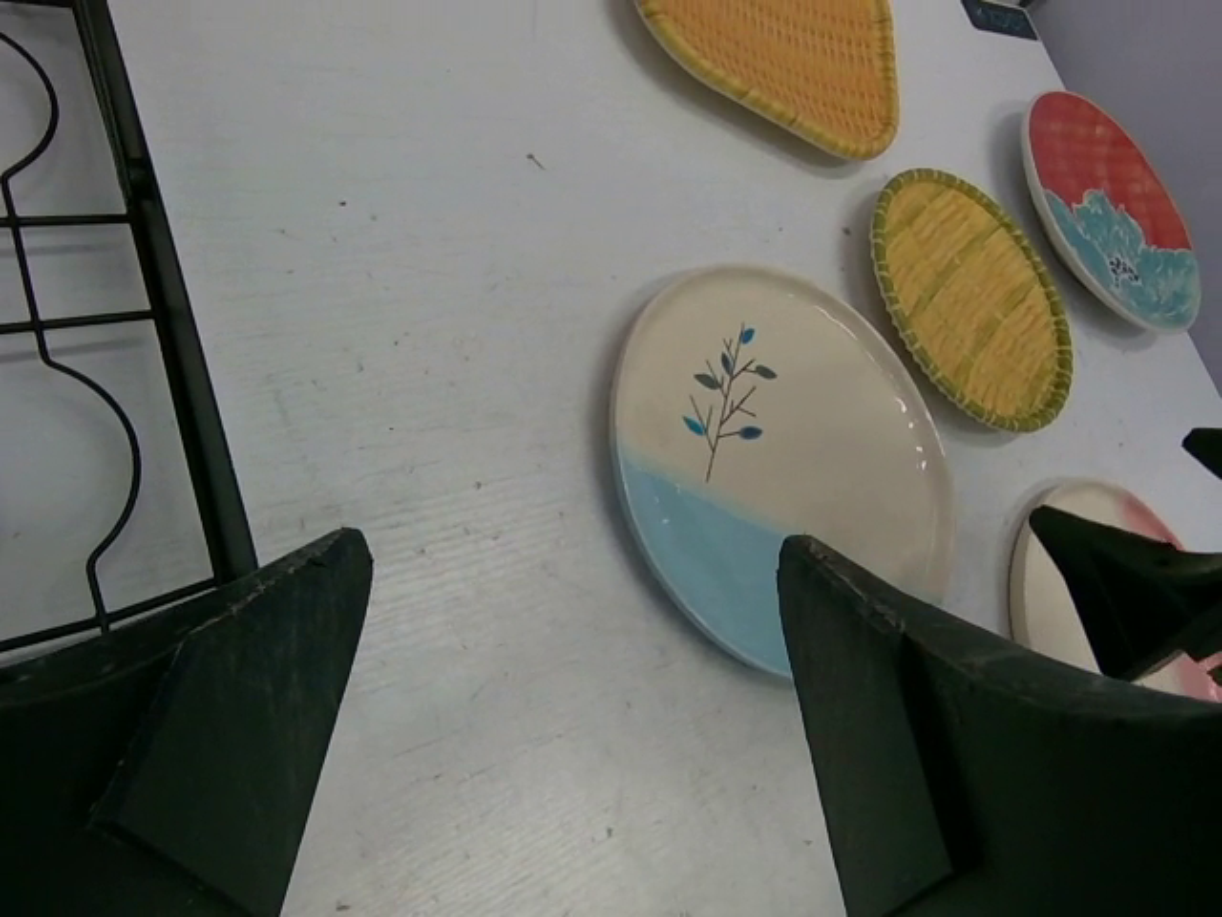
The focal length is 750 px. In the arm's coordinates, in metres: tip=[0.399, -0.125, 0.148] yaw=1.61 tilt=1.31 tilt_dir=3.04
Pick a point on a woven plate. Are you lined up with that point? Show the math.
Woven plate: pixel (974, 304)
Where the gripper would land if it went straight down: (397, 642)
Gap right in the image ≈ 0.341 m
Gap up in the image ≈ 0.238 m
Image right, in the arm's axes = (cos(yaw), sin(yaw)) = (cos(1.61), sin(1.61)) = (-0.039, 0.999)
Image up, in the arm's axes = (-sin(yaw), cos(yaw)) = (-0.999, -0.039)
Move = gap right × image right + gap up × image up = 0.341 × (-0.039, 0.999) + 0.238 × (-0.999, -0.039) = (-0.251, 0.331) m
Goal = tip + move = (0.399, -0.125) + (-0.251, 0.331) = (0.148, 0.206) m
Distance to move = √((-0.251)² + 0.331²) = 0.415 m
Lined up (within 0.02 m)? 0.415 ≥ 0.02, so no
